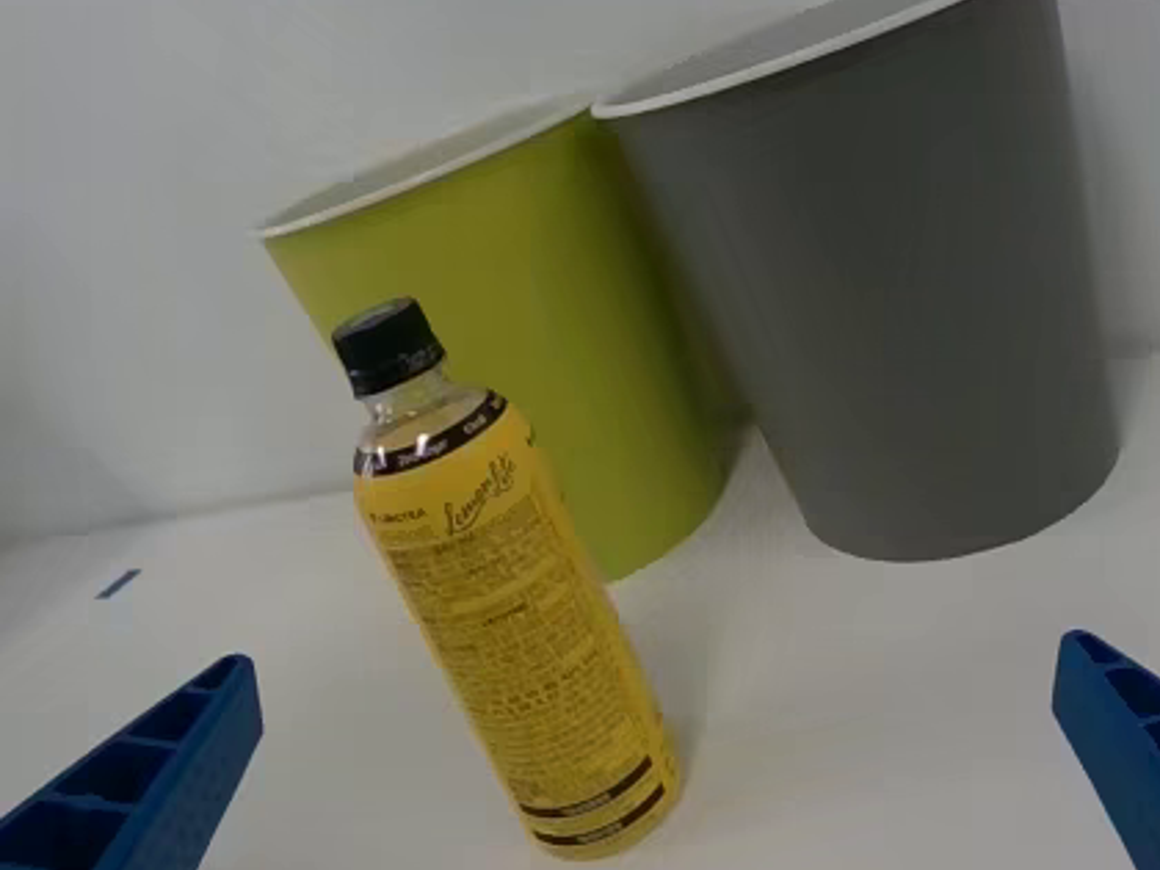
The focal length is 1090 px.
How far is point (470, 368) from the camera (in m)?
0.51
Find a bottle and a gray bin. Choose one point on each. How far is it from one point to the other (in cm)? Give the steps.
Bottle: pixel (462, 504), depth ≈ 33.6 cm
Gray bin: pixel (896, 244), depth ≈ 41.1 cm
Offset across the image ≈ 17.5 cm
Depth offset = 41.1 - 33.6 = 7.5 cm
Total distance = sqrt(offset across the image^2 + depth offset^2) = sqrt(17.5^2 + 7.5^2) = 19.0 cm
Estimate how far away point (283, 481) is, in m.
0.86
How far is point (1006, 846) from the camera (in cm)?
33.0
